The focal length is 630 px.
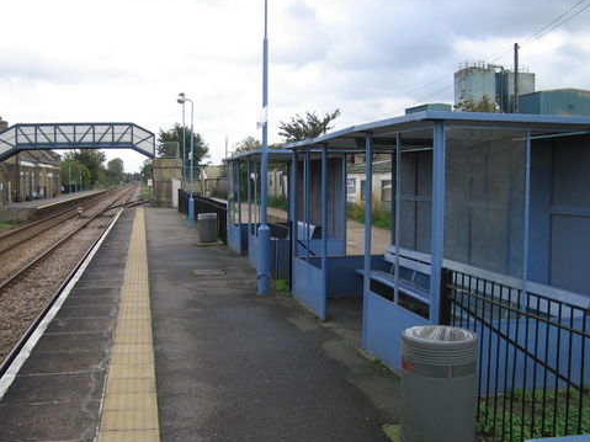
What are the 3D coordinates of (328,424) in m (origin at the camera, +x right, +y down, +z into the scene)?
(0.27, 1.68, 5.19)

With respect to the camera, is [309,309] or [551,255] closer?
[551,255]

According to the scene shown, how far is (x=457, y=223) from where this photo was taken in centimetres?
747

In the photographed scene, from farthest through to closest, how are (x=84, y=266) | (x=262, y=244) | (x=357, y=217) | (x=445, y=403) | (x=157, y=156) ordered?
(x=157, y=156), (x=357, y=217), (x=84, y=266), (x=262, y=244), (x=445, y=403)

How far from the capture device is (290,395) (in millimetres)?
5861

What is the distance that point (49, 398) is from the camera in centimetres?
569

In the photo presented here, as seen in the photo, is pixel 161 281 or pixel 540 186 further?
pixel 161 281

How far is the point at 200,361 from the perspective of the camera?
6956 millimetres

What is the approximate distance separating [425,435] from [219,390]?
2149 mm

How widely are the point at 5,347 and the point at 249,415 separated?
458 centimetres

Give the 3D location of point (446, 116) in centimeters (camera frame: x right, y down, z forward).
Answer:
(133, -92, 561)

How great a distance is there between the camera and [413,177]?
999 centimetres

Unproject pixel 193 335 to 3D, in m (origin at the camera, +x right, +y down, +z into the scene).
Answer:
(-1.33, 1.50, 8.15)

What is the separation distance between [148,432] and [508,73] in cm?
3654

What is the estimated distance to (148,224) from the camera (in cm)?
3042

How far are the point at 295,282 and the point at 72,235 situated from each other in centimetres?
1728

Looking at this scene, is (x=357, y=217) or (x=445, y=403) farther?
(x=357, y=217)

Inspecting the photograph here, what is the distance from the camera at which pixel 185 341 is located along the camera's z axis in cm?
783

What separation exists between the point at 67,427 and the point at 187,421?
98 centimetres

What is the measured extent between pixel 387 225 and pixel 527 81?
1780cm

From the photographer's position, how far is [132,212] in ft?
141

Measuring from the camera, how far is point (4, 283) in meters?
12.6

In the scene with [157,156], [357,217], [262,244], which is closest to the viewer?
[262,244]
